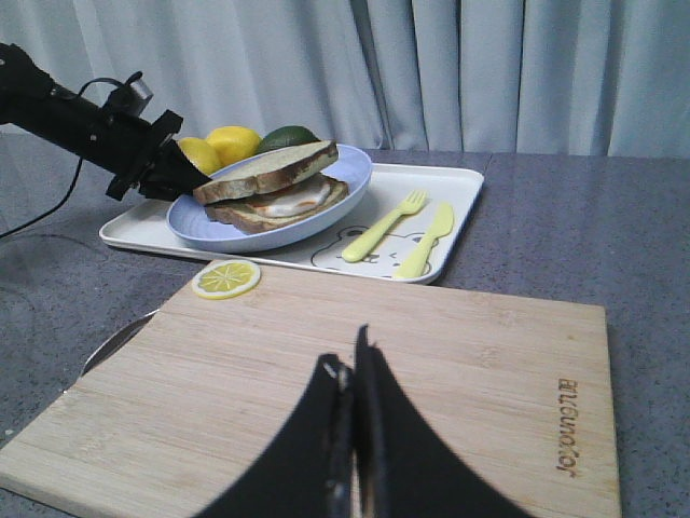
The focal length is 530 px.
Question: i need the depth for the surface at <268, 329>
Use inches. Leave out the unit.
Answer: 15.3

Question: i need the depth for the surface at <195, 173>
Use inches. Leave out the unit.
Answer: 23.0

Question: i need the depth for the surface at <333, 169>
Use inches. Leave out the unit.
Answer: 23.8

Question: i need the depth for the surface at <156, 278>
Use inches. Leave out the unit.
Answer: 19.6

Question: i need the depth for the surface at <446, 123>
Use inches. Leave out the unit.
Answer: 28.8

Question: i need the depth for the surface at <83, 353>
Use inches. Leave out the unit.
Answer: 16.2

